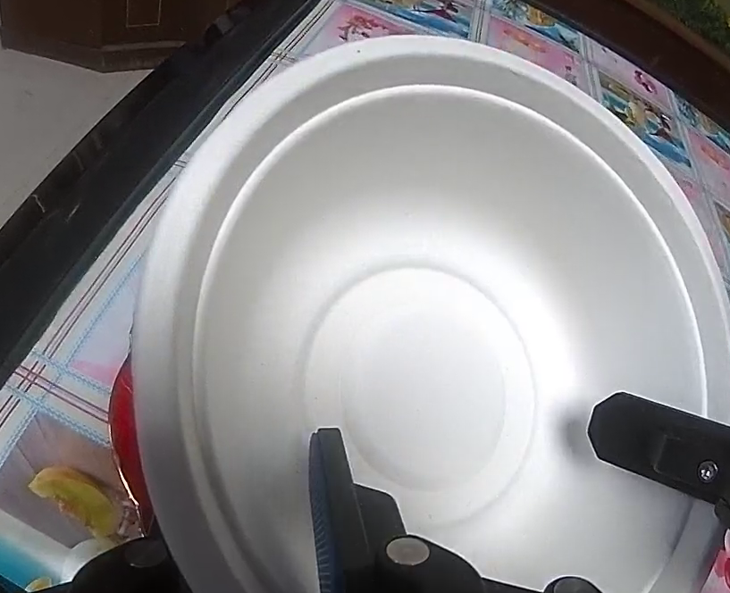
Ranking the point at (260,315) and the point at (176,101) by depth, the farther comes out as the point at (176,101).
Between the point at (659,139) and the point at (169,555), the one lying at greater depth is the point at (659,139).
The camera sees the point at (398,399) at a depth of 16 centimetres.
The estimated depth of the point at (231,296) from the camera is 12 centimetres.
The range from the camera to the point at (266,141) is 12 centimetres.
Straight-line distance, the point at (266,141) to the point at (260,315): 4 centimetres.
